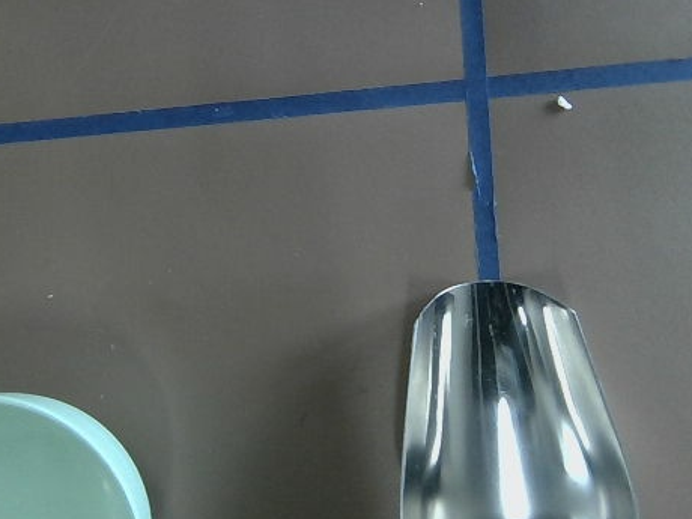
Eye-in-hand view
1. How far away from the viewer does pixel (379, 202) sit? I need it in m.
0.327 metres.
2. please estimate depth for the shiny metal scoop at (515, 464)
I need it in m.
0.307 metres.
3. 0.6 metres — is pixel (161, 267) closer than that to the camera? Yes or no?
Yes.
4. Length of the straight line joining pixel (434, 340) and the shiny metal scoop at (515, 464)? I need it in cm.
6.2 centimetres.
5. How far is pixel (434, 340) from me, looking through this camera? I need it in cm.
31.9 centimetres.
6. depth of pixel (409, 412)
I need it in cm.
31.8 centimetres.
